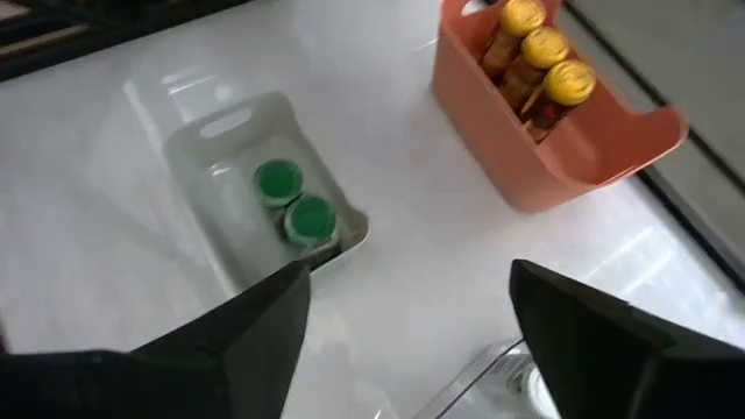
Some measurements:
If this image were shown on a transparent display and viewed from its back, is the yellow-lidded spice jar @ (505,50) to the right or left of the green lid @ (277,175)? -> left
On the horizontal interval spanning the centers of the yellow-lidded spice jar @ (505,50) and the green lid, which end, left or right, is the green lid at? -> left
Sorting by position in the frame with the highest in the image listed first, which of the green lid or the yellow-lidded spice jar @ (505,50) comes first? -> the yellow-lidded spice jar
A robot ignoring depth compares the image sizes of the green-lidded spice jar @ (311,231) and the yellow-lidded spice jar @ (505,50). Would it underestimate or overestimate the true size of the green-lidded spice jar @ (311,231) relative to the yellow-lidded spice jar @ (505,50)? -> overestimate
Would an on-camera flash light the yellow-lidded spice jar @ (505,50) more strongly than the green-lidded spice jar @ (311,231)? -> no
